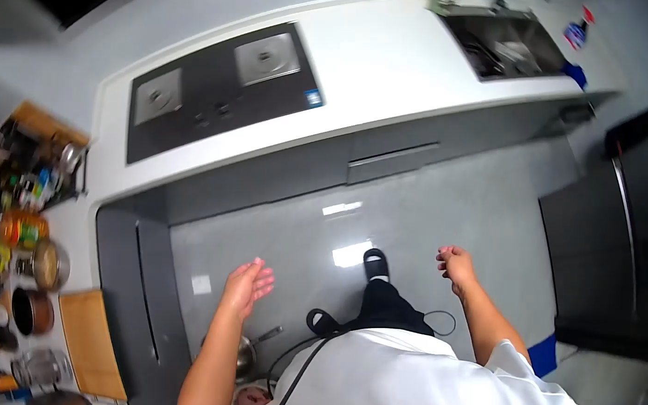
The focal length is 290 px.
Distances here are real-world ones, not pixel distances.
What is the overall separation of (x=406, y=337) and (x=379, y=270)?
99.7 centimetres

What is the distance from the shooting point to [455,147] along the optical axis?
144.3cm

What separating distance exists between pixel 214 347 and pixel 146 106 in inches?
35.71

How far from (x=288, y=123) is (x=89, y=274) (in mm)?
934

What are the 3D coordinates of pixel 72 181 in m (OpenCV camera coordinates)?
(-1.047, -0.089, 0.847)

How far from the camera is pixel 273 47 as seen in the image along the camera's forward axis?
36.15 inches

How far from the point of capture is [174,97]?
91.3 cm

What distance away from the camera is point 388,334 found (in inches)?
18.50

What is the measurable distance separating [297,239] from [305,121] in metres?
0.789

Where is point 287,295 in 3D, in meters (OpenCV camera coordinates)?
(-0.193, 0.512, 1.504)

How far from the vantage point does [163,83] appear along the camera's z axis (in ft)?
2.962

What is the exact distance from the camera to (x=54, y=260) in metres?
0.702

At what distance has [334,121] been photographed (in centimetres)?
89.5

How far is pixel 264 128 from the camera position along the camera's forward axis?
872mm

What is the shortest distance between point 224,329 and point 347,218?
1.126 m

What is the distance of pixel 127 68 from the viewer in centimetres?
93.4

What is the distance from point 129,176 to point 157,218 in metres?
0.697

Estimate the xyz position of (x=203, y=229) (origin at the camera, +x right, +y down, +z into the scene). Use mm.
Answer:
(-720, 167, 1604)
